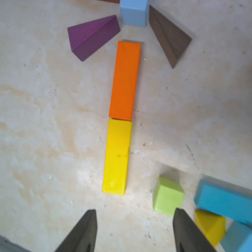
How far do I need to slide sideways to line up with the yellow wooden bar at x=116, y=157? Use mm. 26 millimeters left.
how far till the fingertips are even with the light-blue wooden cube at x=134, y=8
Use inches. ~5.5 inches.
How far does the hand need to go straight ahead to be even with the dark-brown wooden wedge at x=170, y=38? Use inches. ~4.8 inches.
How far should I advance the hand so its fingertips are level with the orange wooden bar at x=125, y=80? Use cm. ~12.3 centimeters.
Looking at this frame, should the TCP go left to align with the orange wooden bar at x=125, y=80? Yes.
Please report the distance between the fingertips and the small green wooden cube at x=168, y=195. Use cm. ~8.4 centimeters.
